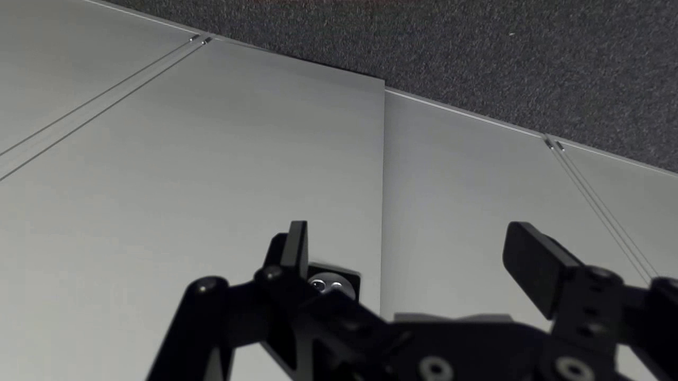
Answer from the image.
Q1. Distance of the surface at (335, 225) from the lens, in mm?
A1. Depth: 671 mm.

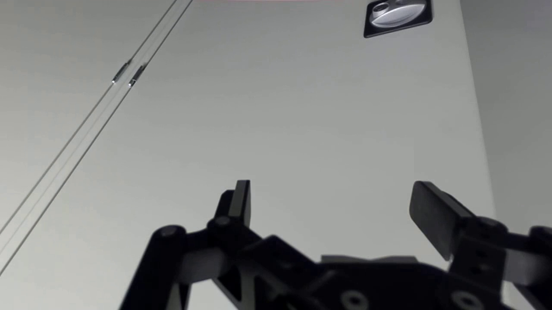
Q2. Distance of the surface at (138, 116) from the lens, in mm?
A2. Depth: 616 mm.

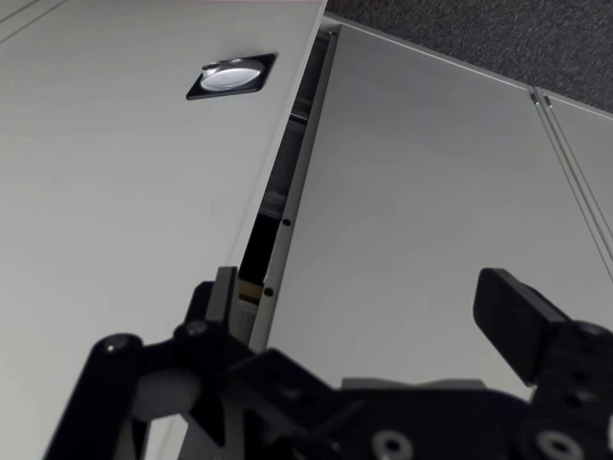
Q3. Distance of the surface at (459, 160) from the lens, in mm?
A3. Depth: 1031 mm.

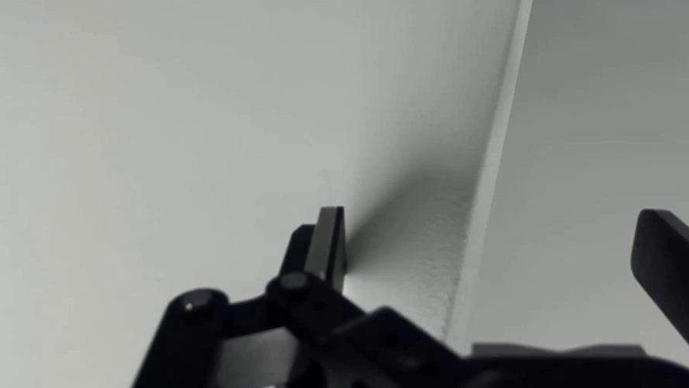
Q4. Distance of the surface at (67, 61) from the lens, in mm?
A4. Depth: 523 mm.

